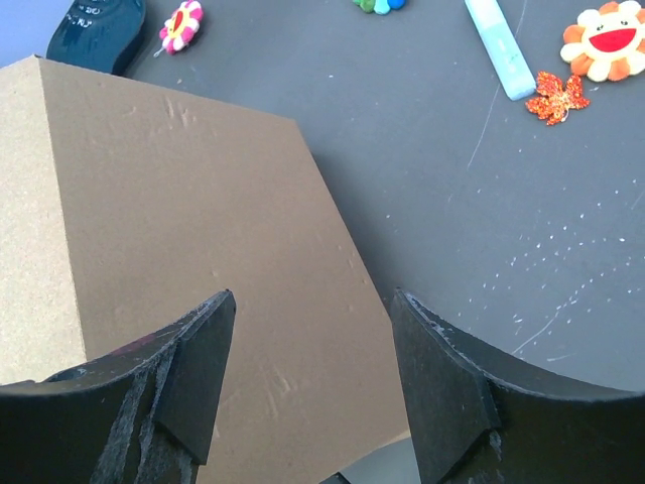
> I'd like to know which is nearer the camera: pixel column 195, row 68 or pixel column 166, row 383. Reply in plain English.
Pixel column 166, row 383 is closest.
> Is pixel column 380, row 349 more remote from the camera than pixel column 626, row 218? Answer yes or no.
No.
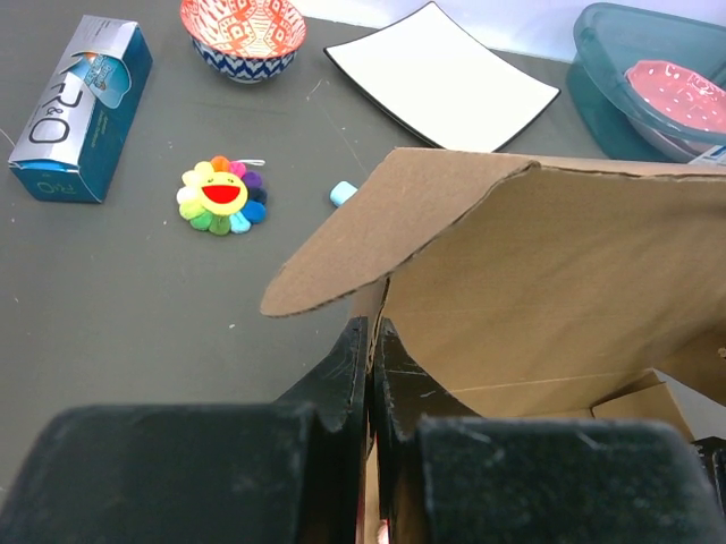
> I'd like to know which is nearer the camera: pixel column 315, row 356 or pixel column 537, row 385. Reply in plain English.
Pixel column 537, row 385 is closest.
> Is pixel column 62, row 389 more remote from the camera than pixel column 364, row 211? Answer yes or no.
Yes.
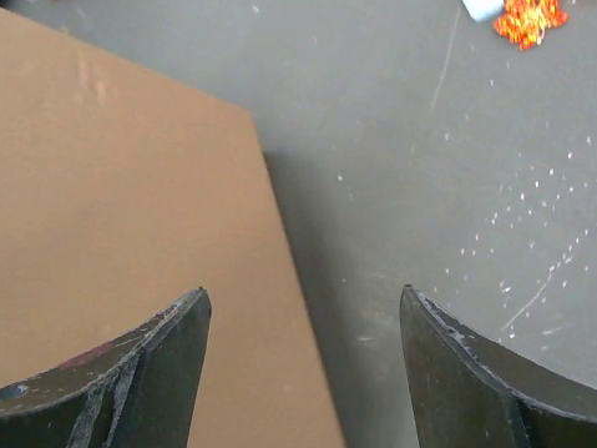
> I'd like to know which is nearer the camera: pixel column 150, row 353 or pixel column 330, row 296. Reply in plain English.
Pixel column 150, row 353 is closest.
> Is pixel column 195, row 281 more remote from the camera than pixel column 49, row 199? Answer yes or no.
Yes.
